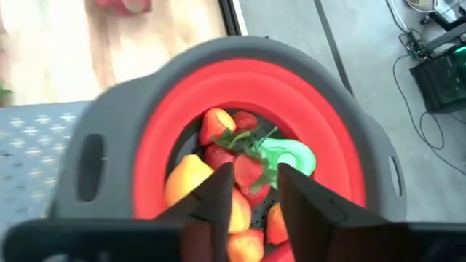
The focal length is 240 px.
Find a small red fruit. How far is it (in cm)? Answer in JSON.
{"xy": [246, 166], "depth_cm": 18.7}
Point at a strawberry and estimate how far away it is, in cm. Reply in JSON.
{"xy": [217, 156], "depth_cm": 19.3}
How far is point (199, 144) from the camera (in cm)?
21.4
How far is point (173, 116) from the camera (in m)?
0.171
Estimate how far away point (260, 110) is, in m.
0.230
